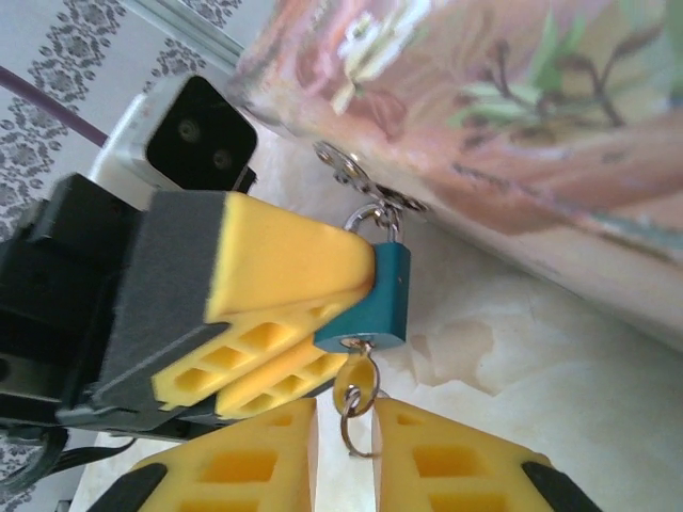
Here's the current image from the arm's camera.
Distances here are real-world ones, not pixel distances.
- How much distance lies between the spot at (162, 265) and the spot at (583, 379), point to point?
- 0.122 m
- At what distance from the camera does the spot at (149, 48) appear?
- 0.665 m
- Which of the spot at (583, 379) or the spot at (434, 388) is the shorter distance from the camera?
- the spot at (583, 379)
